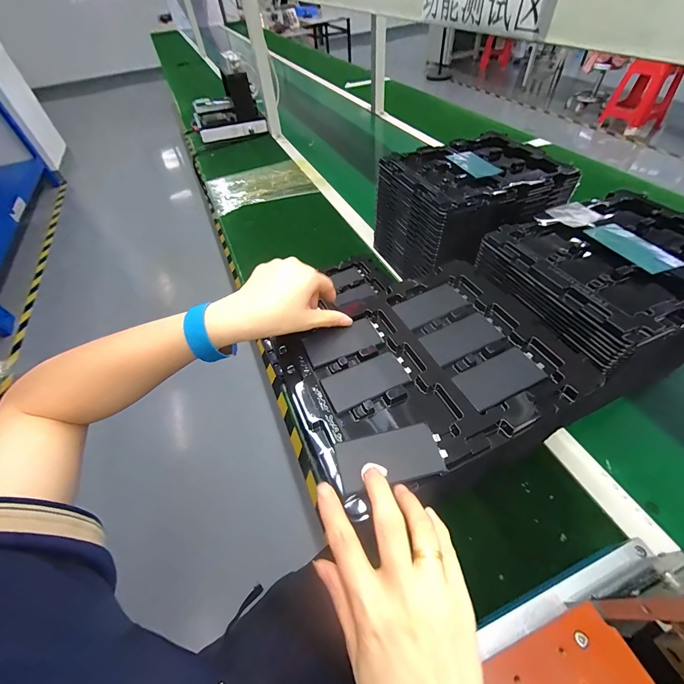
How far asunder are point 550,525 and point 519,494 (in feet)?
0.137

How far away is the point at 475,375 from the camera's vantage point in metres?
0.327

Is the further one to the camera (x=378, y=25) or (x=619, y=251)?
(x=378, y=25)

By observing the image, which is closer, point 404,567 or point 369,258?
point 404,567

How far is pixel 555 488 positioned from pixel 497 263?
29.1 cm

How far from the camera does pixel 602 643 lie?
23.3cm

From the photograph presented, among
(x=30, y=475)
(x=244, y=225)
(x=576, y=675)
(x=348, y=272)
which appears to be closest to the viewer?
(x=576, y=675)

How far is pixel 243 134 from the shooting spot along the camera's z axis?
1158 mm

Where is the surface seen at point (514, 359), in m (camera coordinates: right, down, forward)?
(0.177, 0.018, 0.332)

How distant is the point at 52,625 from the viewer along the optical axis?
18.3cm

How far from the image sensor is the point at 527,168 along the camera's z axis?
577mm

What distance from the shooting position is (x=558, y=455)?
419mm

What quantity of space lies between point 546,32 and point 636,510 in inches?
20.11

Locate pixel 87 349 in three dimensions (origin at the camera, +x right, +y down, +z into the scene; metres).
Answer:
(-0.237, 0.007, 0.300)

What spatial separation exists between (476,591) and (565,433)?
0.778 feet

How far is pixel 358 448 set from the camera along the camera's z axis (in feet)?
0.909

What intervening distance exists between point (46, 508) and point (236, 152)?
122.4 cm

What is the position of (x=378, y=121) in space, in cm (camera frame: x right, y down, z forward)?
(14.9, -89.5, 131.1)

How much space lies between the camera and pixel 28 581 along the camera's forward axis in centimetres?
19.2

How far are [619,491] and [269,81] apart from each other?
1.402 meters

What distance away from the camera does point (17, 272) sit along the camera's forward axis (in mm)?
1954

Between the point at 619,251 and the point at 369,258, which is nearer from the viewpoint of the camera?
the point at 619,251

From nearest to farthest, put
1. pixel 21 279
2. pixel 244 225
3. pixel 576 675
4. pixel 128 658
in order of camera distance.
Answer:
1. pixel 128 658
2. pixel 576 675
3. pixel 244 225
4. pixel 21 279
